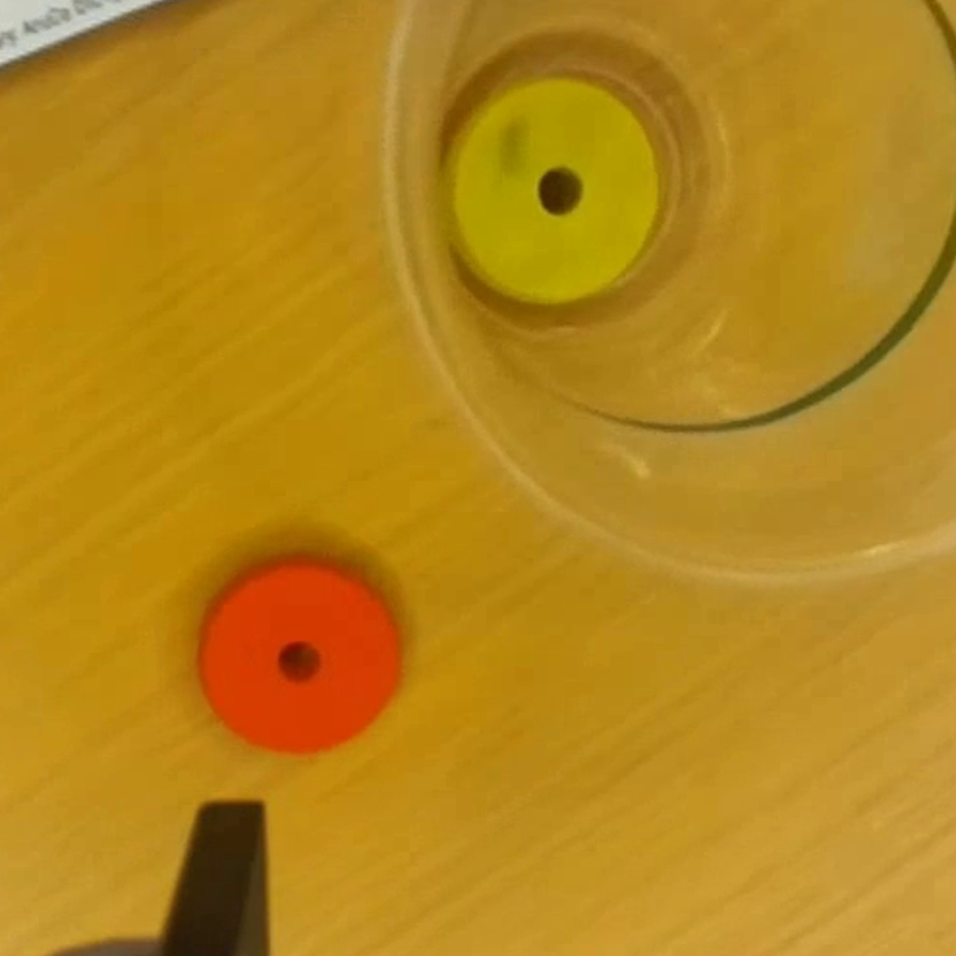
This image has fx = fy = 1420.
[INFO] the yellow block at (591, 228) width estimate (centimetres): 3.7
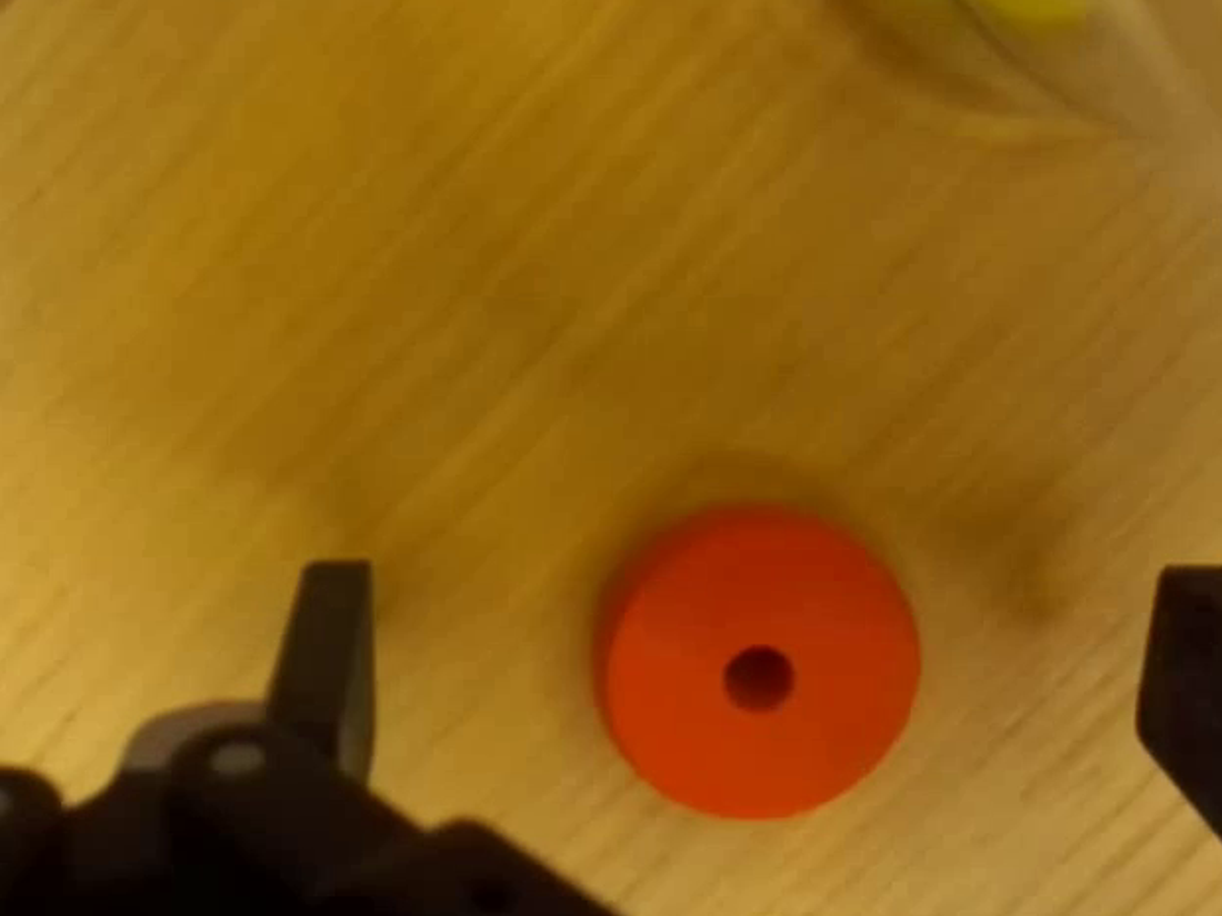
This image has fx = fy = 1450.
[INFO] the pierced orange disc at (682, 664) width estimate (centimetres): 3.7
